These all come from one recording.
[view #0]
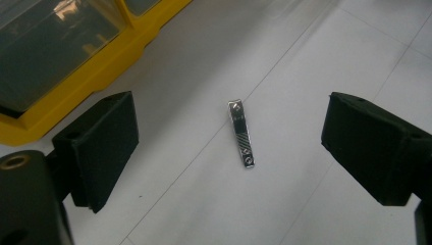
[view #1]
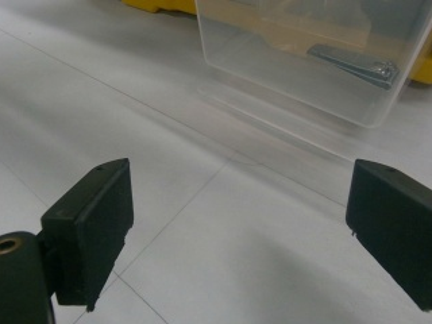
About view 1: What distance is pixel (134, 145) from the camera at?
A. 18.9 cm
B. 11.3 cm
A
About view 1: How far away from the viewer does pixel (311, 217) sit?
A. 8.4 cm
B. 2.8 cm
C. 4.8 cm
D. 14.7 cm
D
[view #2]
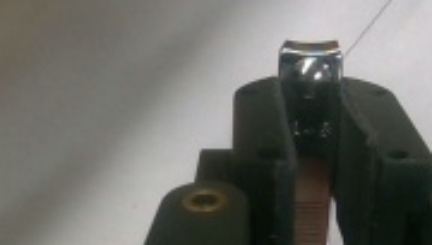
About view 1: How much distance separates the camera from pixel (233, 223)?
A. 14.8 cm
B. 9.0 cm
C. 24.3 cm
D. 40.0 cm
A
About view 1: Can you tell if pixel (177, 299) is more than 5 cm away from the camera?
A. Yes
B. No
A
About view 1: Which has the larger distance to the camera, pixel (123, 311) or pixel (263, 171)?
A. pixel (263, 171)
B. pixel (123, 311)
A
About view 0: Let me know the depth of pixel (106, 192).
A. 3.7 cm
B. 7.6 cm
B
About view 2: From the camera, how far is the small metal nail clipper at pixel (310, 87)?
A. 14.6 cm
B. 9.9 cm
B
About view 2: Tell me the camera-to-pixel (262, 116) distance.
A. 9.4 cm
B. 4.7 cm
A
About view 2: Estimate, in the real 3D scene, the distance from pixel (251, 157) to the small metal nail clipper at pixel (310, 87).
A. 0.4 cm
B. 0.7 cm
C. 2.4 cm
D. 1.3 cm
C
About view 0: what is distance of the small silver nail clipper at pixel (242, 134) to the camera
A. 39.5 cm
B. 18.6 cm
B
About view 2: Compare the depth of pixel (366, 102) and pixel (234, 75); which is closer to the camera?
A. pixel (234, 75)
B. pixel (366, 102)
B
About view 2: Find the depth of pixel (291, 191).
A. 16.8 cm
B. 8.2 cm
B
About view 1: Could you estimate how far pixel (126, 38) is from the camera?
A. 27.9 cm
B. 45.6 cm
A
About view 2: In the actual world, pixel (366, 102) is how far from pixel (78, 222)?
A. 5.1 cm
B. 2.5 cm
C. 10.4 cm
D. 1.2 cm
C
